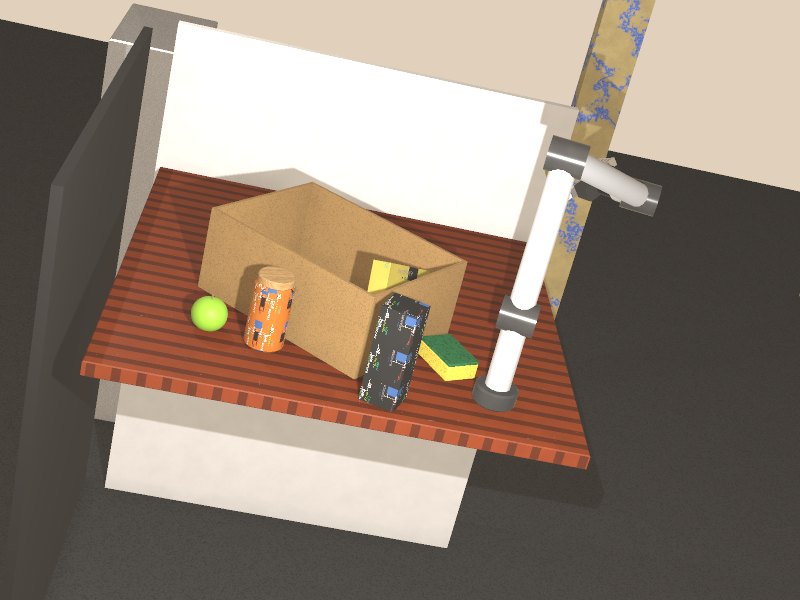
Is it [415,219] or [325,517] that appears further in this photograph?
[325,517]

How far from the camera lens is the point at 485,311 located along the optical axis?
2.803 meters

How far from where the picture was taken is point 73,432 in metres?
2.987

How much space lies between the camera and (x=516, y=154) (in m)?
3.098

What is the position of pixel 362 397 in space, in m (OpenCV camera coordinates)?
(-0.066, 0.172, 2.361)

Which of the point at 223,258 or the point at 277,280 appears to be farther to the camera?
the point at 223,258

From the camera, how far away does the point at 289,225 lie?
9.047 feet

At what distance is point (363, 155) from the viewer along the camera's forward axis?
121.76 inches

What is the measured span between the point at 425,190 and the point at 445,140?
0.431ft

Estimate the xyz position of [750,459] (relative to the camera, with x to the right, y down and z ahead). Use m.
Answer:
(1.159, 0.528, 4.419)

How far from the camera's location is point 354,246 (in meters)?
2.733

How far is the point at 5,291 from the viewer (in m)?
4.282

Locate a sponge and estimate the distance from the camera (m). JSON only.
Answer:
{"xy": [448, 357], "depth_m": 2.501}

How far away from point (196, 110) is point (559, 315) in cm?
235.9

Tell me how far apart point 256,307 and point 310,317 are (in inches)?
4.29

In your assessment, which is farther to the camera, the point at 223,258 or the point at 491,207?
the point at 491,207

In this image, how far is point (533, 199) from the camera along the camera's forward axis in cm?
314.9

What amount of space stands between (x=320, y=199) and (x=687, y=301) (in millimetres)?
3052
